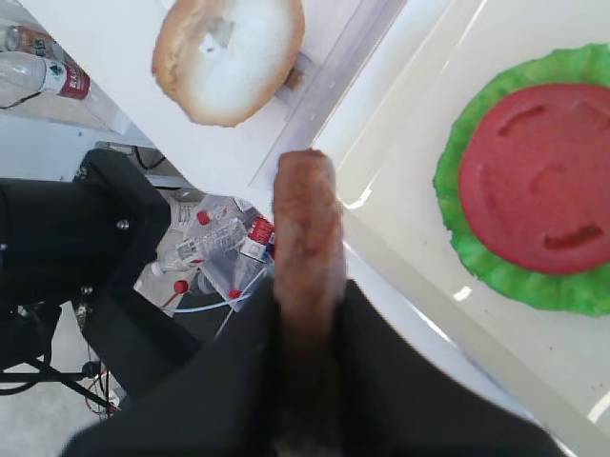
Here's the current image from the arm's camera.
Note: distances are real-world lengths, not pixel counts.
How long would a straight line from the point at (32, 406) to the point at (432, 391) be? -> Close to 217.3 cm.
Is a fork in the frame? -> no
